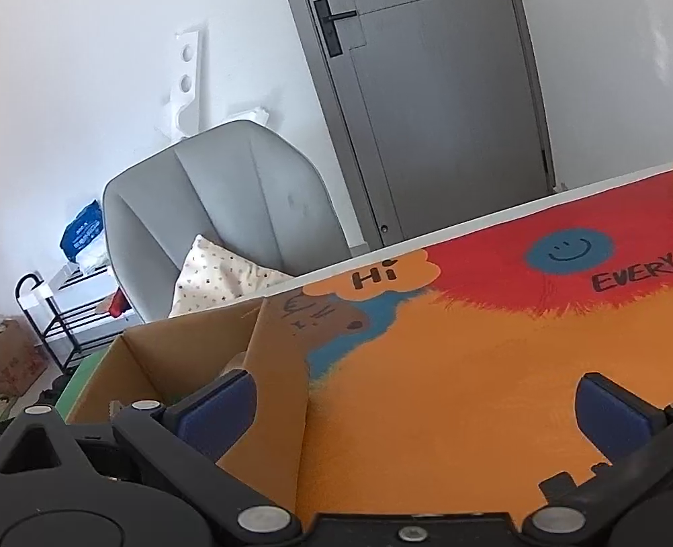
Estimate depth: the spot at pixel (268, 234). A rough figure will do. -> about 104 cm
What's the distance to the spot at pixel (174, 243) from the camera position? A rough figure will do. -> about 96 cm
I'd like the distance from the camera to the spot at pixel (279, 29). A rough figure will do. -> about 171 cm
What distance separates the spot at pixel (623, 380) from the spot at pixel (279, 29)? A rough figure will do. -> about 176 cm
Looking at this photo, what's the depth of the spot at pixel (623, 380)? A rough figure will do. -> about 31 cm
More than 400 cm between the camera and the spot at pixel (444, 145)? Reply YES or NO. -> NO
